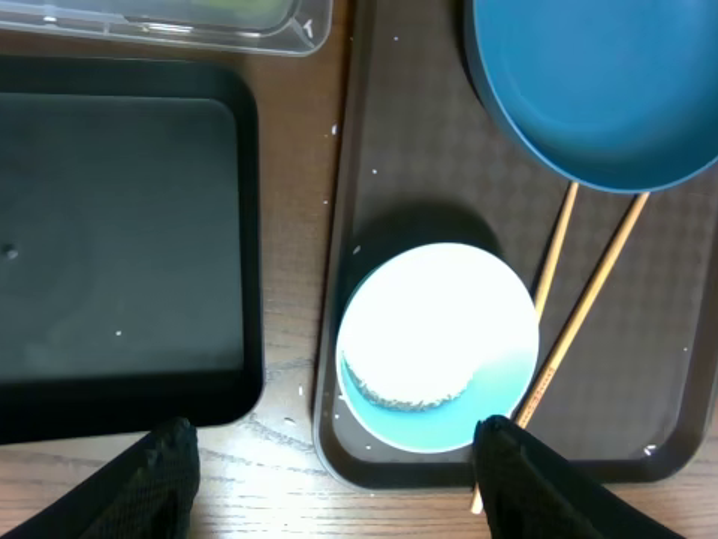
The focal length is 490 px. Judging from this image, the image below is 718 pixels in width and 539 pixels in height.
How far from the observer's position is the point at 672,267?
0.36 meters

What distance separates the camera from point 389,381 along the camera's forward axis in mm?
304

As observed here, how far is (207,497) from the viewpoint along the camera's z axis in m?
0.30

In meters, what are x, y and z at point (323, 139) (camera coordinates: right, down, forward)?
(-0.021, -0.077, 0.289)

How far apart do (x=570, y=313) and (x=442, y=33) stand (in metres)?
0.20

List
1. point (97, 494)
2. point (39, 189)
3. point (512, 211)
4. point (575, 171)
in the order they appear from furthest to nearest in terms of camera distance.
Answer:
point (512, 211)
point (575, 171)
point (39, 189)
point (97, 494)

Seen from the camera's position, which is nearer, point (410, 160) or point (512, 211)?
point (410, 160)

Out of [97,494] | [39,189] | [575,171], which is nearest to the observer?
[97,494]

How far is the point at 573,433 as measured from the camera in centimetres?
36.1

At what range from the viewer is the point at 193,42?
260 millimetres

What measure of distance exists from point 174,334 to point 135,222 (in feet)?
0.23

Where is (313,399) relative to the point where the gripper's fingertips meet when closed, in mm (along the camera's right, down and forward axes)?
(-23, 49, 215)

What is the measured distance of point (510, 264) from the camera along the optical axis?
0.33 m

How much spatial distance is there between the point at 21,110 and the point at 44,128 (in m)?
0.01

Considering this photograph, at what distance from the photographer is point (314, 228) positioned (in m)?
0.29

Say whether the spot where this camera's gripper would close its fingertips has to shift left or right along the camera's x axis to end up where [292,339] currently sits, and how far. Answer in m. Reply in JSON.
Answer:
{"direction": "left", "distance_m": 0.036}

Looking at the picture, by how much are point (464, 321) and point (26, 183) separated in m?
0.26

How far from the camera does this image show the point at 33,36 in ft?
0.79

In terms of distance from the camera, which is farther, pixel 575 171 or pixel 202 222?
pixel 575 171

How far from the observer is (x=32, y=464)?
27.2 centimetres

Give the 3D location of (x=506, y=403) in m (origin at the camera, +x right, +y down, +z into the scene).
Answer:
(0.087, 0.079, 0.292)

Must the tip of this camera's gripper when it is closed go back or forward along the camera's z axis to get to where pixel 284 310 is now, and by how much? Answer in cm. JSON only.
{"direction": "forward", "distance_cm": 20.3}

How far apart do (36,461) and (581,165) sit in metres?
0.38

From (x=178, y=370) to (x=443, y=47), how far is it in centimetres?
25.2

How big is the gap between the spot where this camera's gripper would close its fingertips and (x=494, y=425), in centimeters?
3.2

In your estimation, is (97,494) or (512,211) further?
(512,211)

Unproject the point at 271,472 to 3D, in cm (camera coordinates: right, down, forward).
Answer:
(-5.7, 13.1, 31.0)
